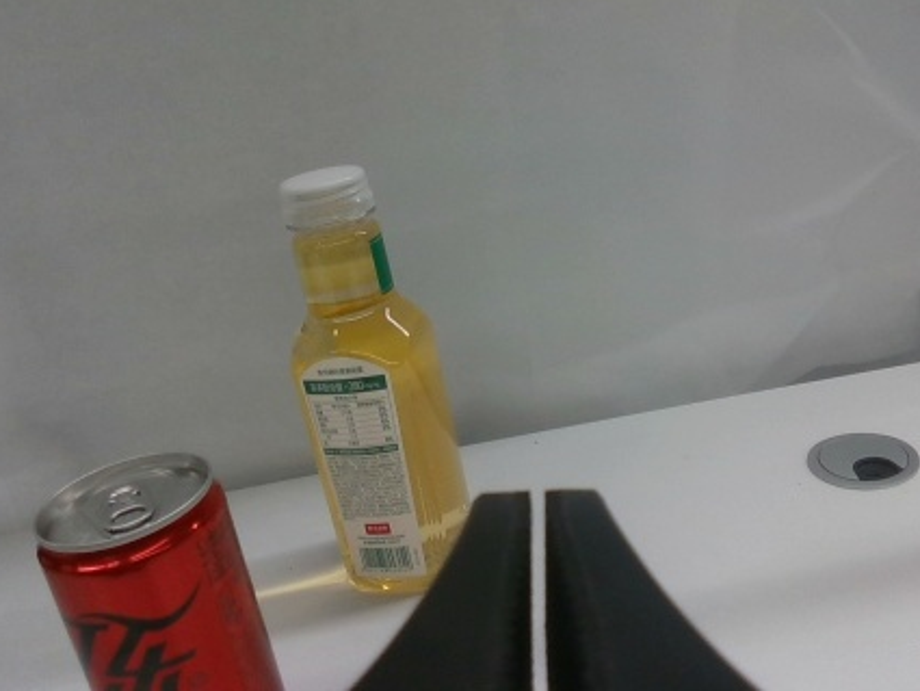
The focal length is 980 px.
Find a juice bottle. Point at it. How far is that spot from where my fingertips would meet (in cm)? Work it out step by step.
Where the fingertips would meet: pixel (554, 571), depth ≈ 11.9 cm
Juice bottle: pixel (366, 421), depth ≈ 44.1 cm
Forward = object depth − fingertip depth = 44.1 − 11.9 = 32.2 cm
Right of the fingertips ≈ -6.5 cm
Down from the fingertips ≈ 1.9 cm
Straight-line distance = √(forward² + right² + down²) = √(32.2² + (-6.5)² + 1.9²) = 32.9 cm
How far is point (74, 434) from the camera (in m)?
0.604
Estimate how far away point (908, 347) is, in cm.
66.4
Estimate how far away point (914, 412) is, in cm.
56.2
